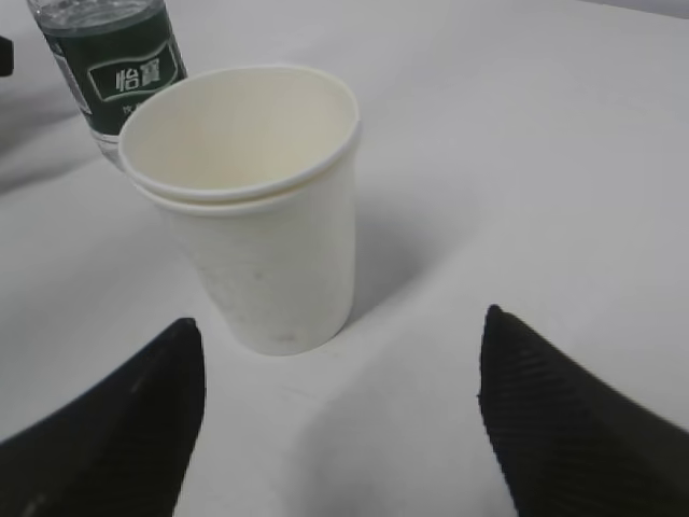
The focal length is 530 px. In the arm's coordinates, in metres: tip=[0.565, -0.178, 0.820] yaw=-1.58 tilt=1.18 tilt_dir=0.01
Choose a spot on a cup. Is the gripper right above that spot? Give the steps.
Cup: at (336, 325)
Spot straight below the gripper: (349, 462)
Offset right in the image ≈ -0.004 m
Offset up in the image ≈ 0.051 m
Image right, in the arm's axes = (cos(yaw), sin(yaw)) = (cos(-1.58), sin(-1.58)) = (-0.009, -1.000)
Image up, in the arm's axes = (-sin(yaw), cos(yaw)) = (1.000, -0.009)
Move = offset right × image right + offset up × image up = -0.004 × (-0.009, -1.000) + 0.051 × (1.000, -0.009) = (0.051, 0.004) m
New position = tip + move = (0.565, -0.178) + (0.051, 0.004) = (0.616, -0.174) m
Length of the move = √(0.051² + 0.004²) = 0.051 m
Lined up (within 0.02 m)? 0.051 ≥ 0.02, so no
